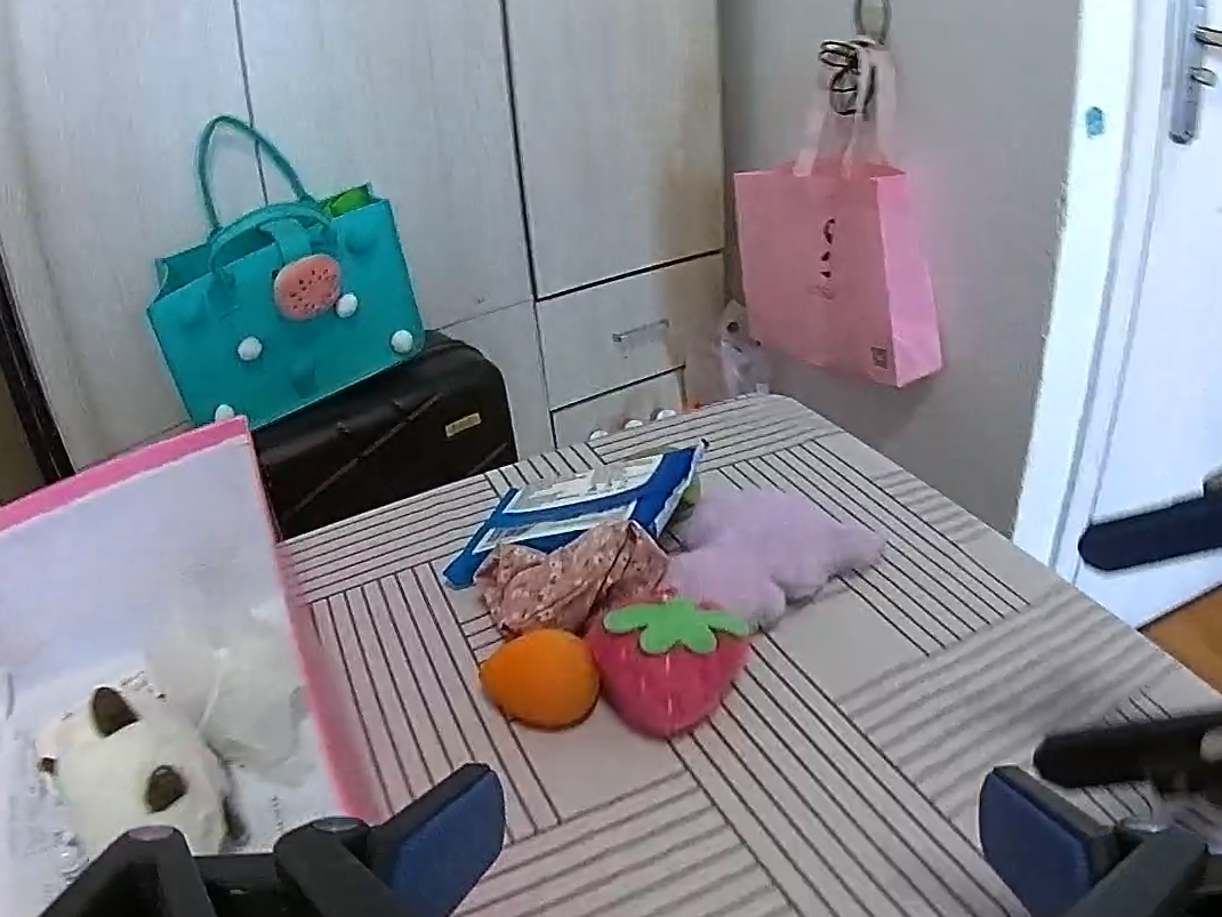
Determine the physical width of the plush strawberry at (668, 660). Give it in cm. approx. 6.3 cm
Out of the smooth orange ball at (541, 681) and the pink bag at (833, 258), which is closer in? the smooth orange ball
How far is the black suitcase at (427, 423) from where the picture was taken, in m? approx. 0.932 m
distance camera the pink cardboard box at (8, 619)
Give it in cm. approx. 32.0 cm
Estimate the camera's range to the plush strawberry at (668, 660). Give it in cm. approx. 33.5 cm
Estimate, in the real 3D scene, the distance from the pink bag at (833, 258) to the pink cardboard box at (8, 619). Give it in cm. approx. 95.5 cm
